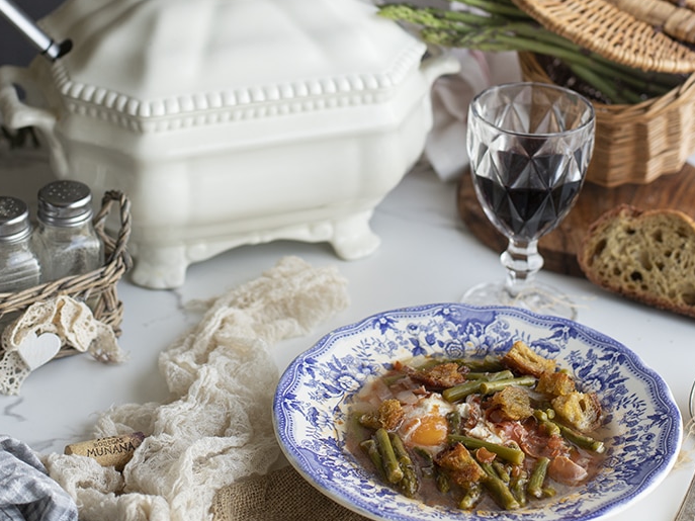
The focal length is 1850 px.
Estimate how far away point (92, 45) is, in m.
1.296
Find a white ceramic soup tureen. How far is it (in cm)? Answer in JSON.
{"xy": [228, 102], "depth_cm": 127.1}
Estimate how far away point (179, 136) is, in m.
1.264
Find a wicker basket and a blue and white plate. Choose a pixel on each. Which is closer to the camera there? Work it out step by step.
Wicker basket: at (686, 103), depth ~ 138.2 cm
Blue and white plate: at (460, 336), depth ~ 122.6 cm
Depths: 122.6 < 138.2
Answer: blue and white plate
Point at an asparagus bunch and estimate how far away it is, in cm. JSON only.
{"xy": [498, 17], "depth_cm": 145.9}
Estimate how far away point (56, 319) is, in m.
1.201
